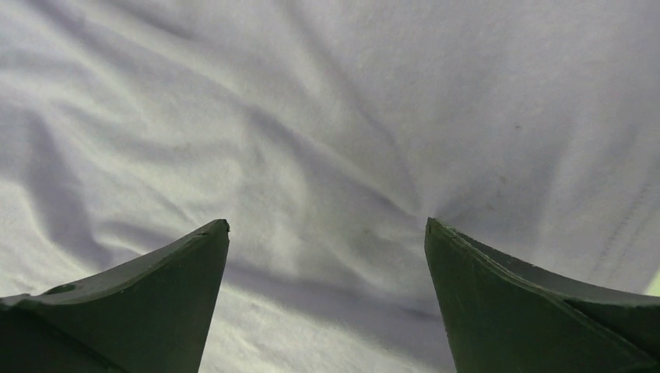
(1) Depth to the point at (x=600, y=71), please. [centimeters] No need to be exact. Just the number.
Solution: 13
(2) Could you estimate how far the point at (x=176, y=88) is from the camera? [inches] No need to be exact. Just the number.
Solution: 8
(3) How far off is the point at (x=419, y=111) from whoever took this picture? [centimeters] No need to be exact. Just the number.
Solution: 15
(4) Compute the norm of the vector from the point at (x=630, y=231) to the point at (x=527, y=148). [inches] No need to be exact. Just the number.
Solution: 2
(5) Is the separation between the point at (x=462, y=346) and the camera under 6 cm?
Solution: No
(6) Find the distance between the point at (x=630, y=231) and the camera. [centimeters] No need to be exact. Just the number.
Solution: 13
